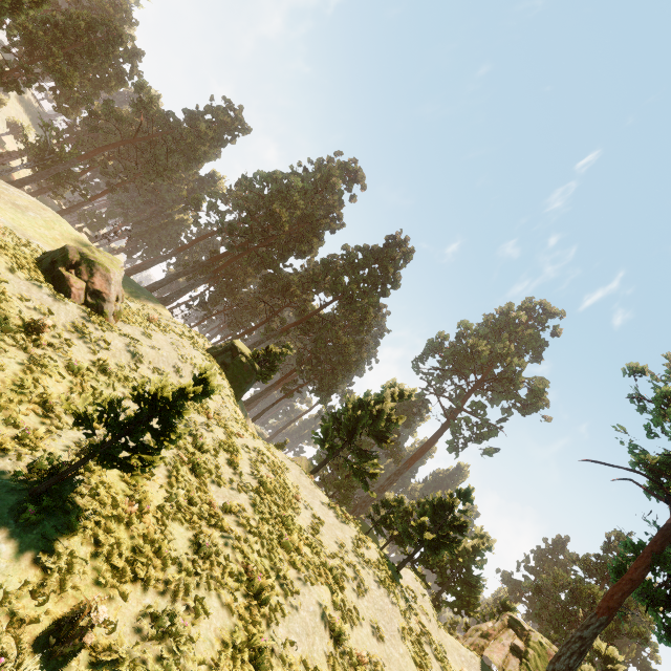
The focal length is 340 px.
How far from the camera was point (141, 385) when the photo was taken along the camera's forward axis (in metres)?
6.36

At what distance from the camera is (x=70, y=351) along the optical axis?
11.8m

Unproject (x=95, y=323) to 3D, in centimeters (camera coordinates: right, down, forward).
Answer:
(-973, -49, 1362)

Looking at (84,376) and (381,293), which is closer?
(84,376)

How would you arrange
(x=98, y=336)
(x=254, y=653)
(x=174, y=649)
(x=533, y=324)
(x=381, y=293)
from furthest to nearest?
(x=533, y=324) → (x=381, y=293) → (x=98, y=336) → (x=254, y=653) → (x=174, y=649)

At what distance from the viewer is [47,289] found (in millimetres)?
12703

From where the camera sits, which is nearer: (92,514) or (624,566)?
(92,514)

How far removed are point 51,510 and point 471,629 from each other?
2687 centimetres

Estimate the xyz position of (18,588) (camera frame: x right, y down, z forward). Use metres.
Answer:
(-4.58, 3.65, 4.84)

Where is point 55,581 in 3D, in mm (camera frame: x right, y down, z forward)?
(-4356, 3819, 5211)

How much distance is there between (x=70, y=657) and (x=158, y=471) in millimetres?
5295

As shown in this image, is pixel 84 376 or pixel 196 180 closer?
pixel 84 376

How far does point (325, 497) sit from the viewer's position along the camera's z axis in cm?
1797

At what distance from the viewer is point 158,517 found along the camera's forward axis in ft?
26.6

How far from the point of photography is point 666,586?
41.6 ft

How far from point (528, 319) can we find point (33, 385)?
76.6 meters

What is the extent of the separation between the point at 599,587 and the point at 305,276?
52415mm

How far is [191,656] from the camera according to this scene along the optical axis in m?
5.96

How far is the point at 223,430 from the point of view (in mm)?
15336

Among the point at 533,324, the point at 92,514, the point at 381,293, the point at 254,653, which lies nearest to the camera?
the point at 92,514

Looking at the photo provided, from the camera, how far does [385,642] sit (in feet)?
38.7

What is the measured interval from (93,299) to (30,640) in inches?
523

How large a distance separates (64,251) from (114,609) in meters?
15.4
